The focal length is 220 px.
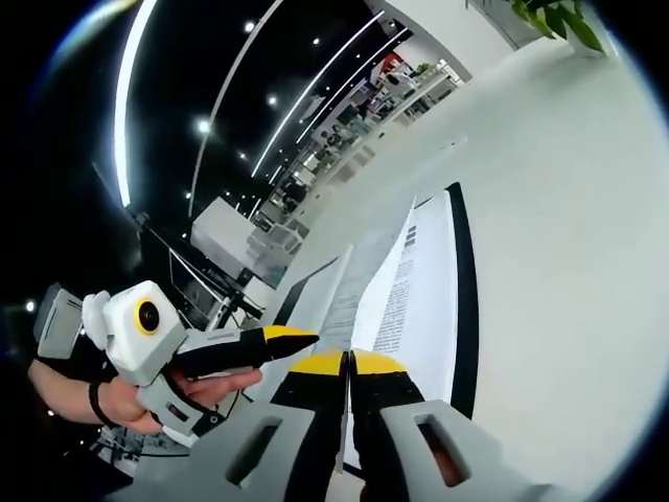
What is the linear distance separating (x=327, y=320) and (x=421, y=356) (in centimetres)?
16.5

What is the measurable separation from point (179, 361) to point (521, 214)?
0.319 m

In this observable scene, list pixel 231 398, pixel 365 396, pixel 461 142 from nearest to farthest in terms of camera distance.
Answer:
pixel 365 396 → pixel 461 142 → pixel 231 398

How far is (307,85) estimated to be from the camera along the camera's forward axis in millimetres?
3777

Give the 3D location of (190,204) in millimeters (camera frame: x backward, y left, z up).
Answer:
(-3647, 3109, 1048)

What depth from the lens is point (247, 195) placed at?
16.121 feet

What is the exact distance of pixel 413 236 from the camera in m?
0.252

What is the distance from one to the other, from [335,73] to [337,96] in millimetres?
708

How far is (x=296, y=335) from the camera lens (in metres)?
0.182

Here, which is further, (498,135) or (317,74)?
(317,74)

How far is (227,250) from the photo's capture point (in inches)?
160.22

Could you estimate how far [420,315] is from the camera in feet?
0.538

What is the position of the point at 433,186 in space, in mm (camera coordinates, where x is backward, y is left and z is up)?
(-303, -136, 104)

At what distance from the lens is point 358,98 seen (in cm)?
402.5

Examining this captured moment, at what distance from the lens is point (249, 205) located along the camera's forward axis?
4987 mm

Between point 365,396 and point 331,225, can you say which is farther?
point 331,225

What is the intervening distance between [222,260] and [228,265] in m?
0.185

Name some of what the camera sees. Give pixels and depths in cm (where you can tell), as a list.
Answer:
- printed page [418,288]: 18.8 cm
- white table [566,209]
- leafy plant [554,20]
- open folder [461,302]: 14.5 cm
